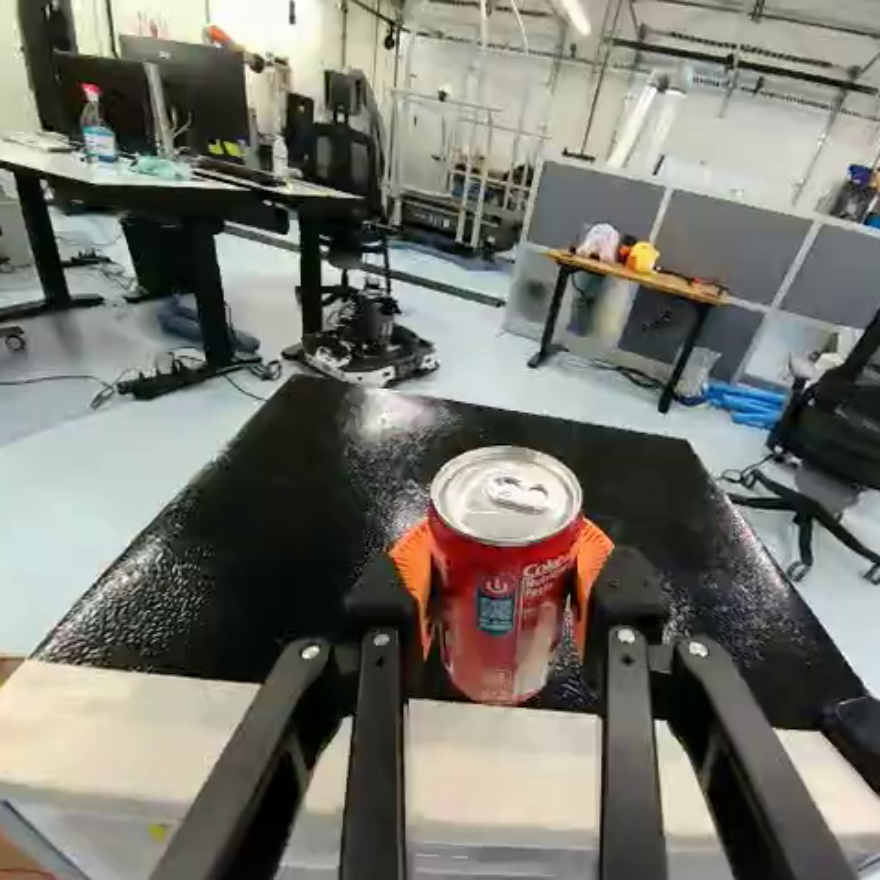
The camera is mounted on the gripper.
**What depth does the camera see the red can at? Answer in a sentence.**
The depth is 16.2 centimeters.

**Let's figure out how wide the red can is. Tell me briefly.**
Roughly 4.7 centimeters.

